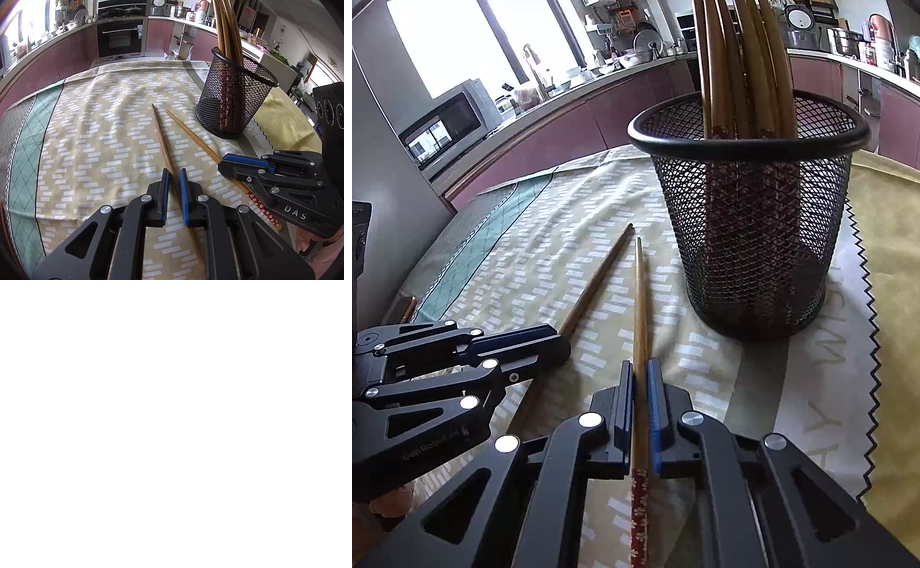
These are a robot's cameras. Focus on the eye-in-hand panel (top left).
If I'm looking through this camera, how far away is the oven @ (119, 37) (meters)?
Close to 1.572 m.
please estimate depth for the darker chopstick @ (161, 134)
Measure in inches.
It's roughly 6.2 in from the lens.
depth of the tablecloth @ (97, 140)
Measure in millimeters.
I'd estimate 140 mm.
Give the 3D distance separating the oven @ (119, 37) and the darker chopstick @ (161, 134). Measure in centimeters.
About 234.9 cm apart.
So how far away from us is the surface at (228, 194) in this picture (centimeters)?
Around 12.7 cm.
